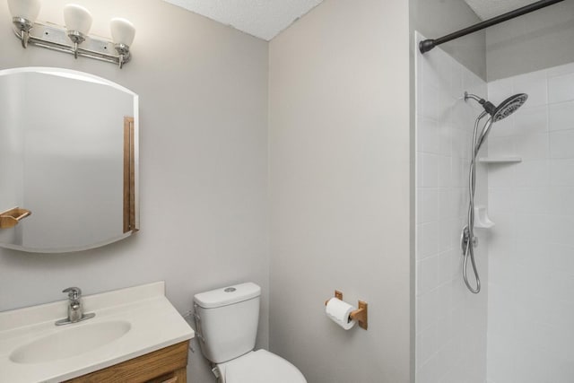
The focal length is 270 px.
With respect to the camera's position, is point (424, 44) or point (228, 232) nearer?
point (424, 44)

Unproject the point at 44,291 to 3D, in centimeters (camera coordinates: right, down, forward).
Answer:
(-109, 45, 123)

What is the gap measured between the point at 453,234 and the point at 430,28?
1.01m

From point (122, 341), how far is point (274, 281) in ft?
3.35

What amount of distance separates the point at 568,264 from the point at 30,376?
7.90ft

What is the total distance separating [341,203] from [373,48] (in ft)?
2.46

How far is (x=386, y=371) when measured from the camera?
4.03 ft

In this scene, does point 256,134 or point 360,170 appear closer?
point 360,170

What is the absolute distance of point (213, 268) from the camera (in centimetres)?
170

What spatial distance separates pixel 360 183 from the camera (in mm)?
1331

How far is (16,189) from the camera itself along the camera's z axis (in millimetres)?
1150

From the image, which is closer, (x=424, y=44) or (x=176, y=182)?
(x=424, y=44)

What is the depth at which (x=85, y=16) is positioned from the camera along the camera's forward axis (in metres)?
1.21

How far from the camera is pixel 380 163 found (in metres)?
1.25

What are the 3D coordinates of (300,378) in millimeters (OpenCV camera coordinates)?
(65, 937, 1365)

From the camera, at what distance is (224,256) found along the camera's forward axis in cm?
175

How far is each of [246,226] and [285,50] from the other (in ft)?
3.92

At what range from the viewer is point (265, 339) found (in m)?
1.97

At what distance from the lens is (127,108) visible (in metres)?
1.38

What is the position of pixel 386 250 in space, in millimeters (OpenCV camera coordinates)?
(445, 266, 1227)

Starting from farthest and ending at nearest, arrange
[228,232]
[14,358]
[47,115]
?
[228,232] > [47,115] > [14,358]

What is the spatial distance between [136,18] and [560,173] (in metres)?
2.41

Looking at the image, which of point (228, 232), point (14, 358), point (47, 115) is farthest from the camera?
point (228, 232)
